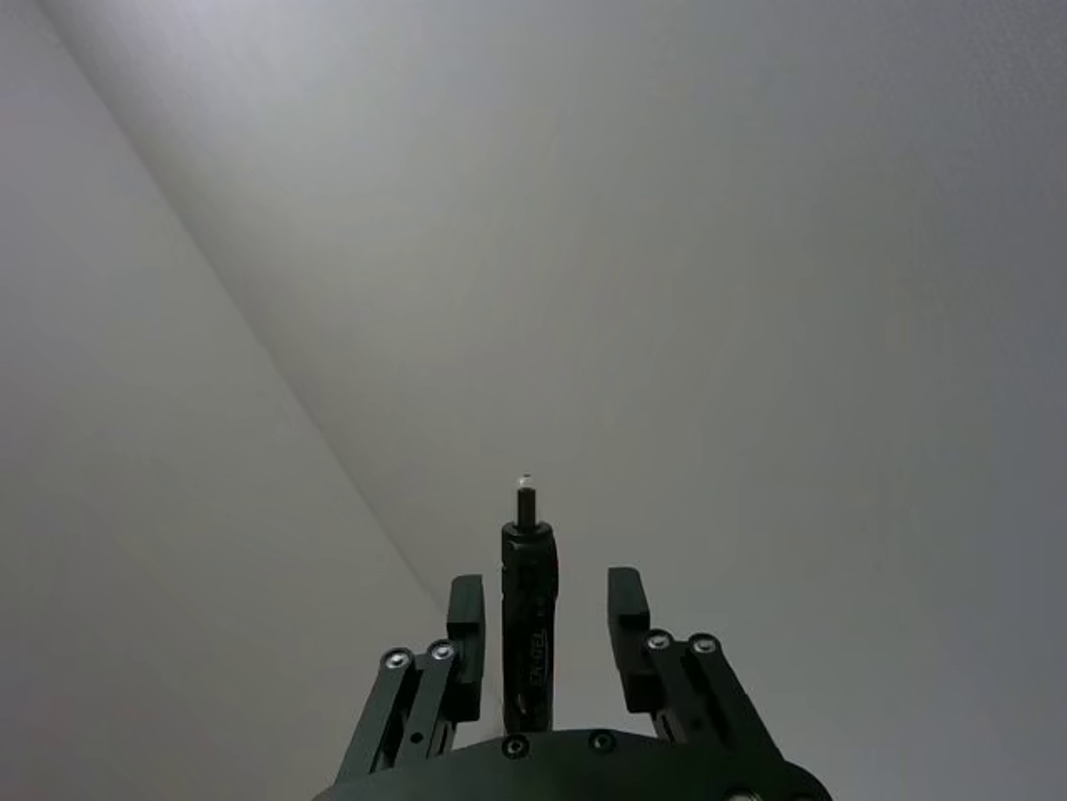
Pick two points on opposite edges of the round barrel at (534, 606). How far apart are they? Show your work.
True span ≈ 1.2 cm
Opposite edges: (502, 606), (556, 606)
Apparent span = 556 - 502 = 54 px
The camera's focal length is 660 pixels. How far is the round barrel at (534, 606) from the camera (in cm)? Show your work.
Depth = focal length · true span / apparent span = 660 · 1.2 / 54 = 14.7 cm
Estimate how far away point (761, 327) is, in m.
0.369
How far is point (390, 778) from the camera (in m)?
0.104
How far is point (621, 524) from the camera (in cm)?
52.0
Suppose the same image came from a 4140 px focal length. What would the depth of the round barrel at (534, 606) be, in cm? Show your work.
Depth = focal length · true span / apparent span = 4140 · 1.2 / 54 = 92.0 cm
